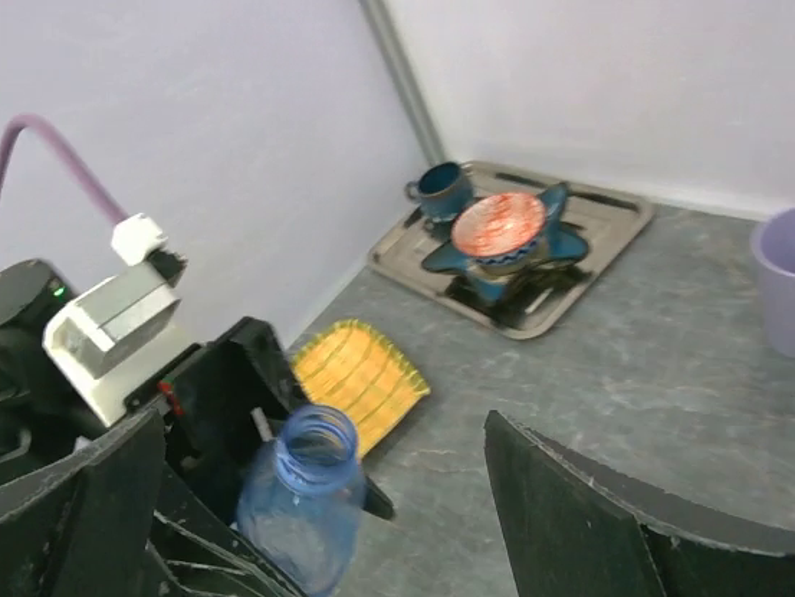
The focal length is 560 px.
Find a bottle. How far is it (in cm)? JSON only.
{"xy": [304, 489], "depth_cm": 20.8}
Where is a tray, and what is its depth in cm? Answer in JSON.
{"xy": [608, 216], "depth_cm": 72.9}
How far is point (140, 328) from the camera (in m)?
0.234
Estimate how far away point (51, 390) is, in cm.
30.5
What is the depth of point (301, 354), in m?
0.801
